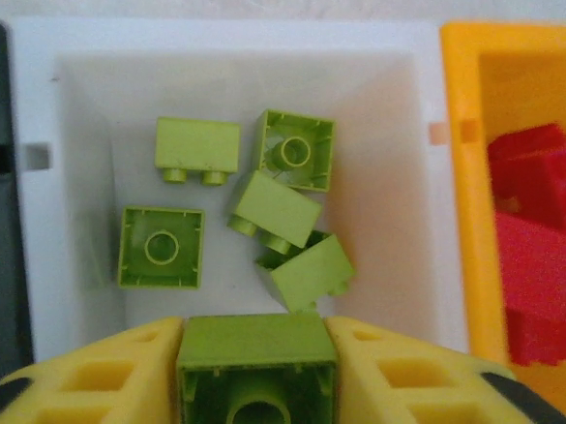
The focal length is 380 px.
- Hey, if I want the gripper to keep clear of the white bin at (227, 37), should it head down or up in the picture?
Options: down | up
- down
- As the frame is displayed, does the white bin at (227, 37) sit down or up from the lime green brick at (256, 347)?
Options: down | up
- up
